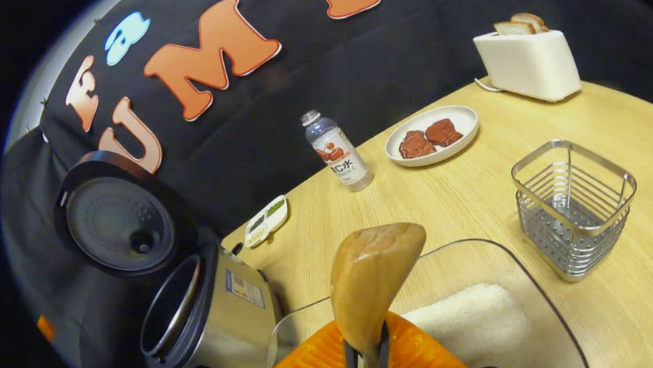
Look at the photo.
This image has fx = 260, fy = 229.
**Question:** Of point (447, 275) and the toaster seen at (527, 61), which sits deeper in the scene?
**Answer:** The toaster seen at (527, 61)

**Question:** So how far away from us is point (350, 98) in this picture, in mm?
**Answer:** 647 millimetres

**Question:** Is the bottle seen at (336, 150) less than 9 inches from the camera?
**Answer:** No

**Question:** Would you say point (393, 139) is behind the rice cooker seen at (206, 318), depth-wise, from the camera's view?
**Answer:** Yes

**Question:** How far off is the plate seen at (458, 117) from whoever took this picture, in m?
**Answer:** 0.452 metres

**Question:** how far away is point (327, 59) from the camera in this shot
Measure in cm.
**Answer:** 58.4 centimetres

